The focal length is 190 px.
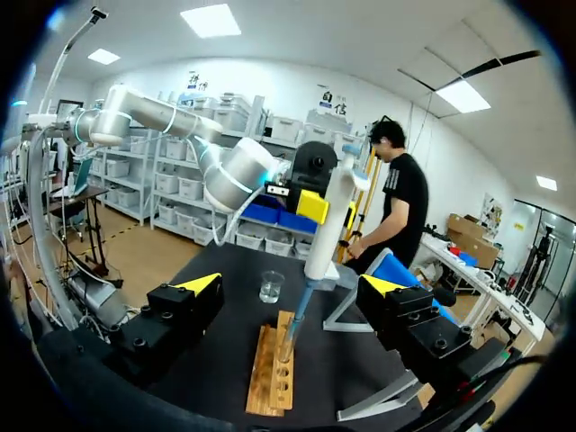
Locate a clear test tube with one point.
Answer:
(287, 346)

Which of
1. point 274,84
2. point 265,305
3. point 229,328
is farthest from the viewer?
point 274,84

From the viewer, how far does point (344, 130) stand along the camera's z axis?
2241mm

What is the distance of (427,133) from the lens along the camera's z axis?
220.8 cm

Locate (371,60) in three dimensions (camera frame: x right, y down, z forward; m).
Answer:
(0.918, -1.733, 1.545)

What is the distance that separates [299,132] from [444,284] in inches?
126.75

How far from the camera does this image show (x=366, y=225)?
251.2cm

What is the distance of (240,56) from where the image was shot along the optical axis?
6.568 ft

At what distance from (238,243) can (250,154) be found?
1.77m

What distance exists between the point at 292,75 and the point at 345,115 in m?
0.91

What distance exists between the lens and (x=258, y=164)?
387 millimetres

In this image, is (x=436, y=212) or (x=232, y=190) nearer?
(x=232, y=190)

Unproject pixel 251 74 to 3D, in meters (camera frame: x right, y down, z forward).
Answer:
(-0.556, -1.873, 2.084)

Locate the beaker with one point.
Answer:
[272, 286]

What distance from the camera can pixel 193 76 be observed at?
2.06 meters

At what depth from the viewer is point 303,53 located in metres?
1.79

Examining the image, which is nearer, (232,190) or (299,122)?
(232,190)

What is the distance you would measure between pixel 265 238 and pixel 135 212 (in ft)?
6.38

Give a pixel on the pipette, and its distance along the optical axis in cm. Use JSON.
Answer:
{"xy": [323, 225], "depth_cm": 18.4}

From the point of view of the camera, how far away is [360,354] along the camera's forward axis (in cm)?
36.8

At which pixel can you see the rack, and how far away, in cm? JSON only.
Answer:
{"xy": [277, 364], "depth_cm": 24.8}
